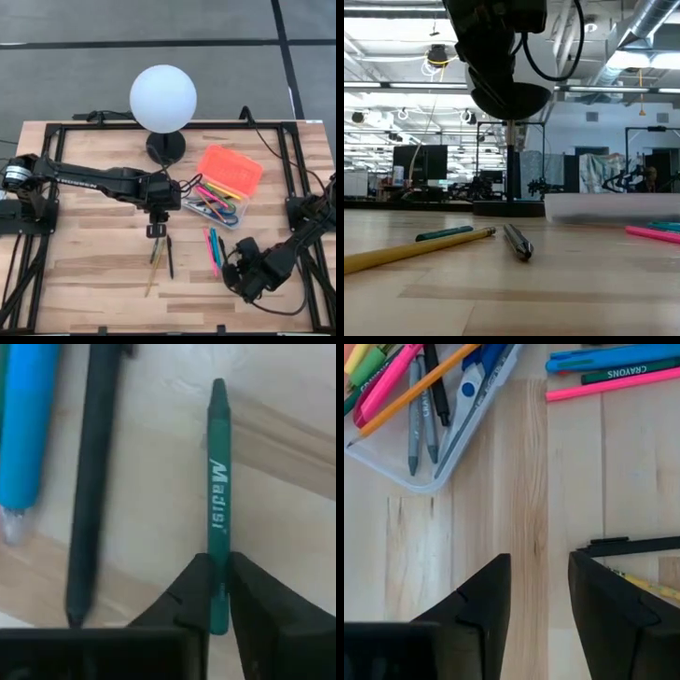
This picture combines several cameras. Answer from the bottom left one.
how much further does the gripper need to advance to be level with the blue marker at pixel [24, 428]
0.6 centimeters
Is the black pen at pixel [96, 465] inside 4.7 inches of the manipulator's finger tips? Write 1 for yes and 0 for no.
1
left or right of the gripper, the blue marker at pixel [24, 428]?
left
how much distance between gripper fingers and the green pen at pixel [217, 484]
3.2 centimeters
